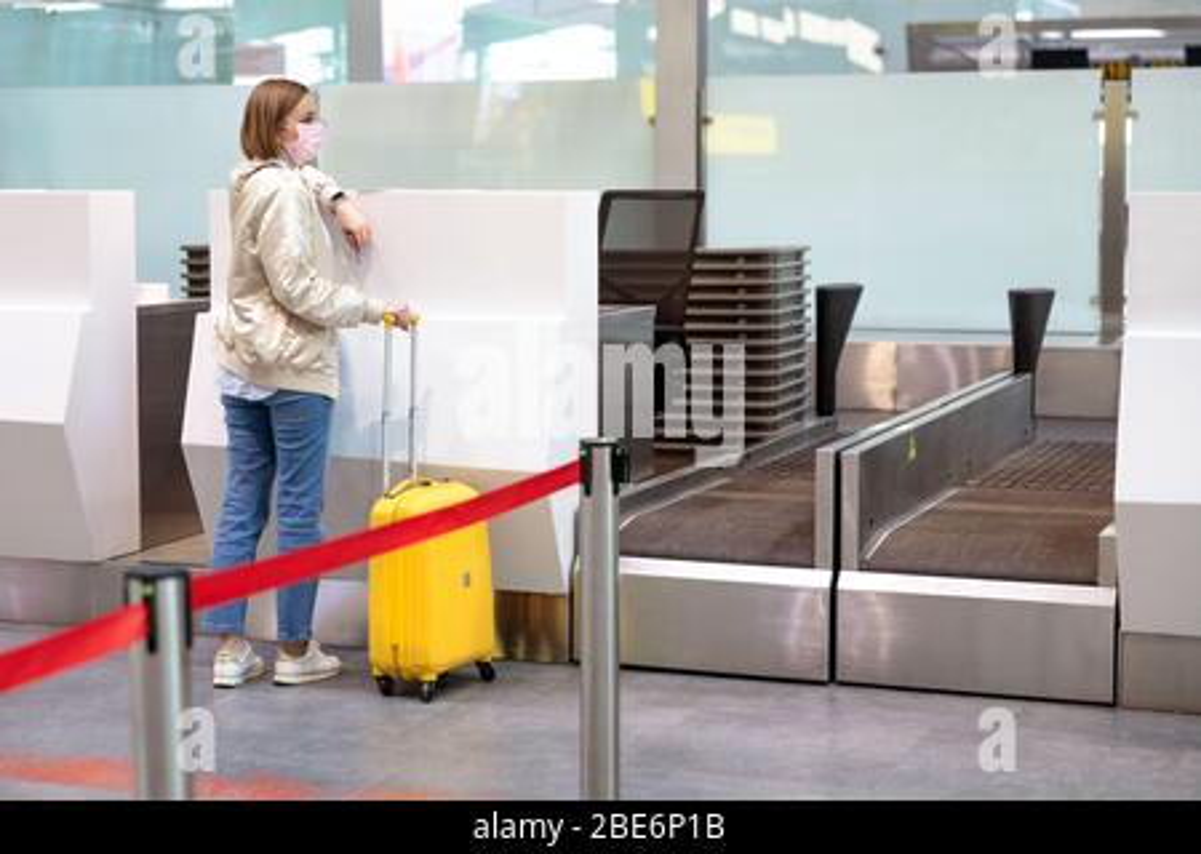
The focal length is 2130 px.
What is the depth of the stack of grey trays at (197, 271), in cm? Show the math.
Edge pixels: (195, 243), (198, 299)
Physical size: about 24.1 cm
Size in the image = sqrt((198 - 195)^2 + (299 - 243)^2) = 56 px
Depth = focal length * physical size / size in the image = 2130 * 24.1 / 56 = 916.7 cm
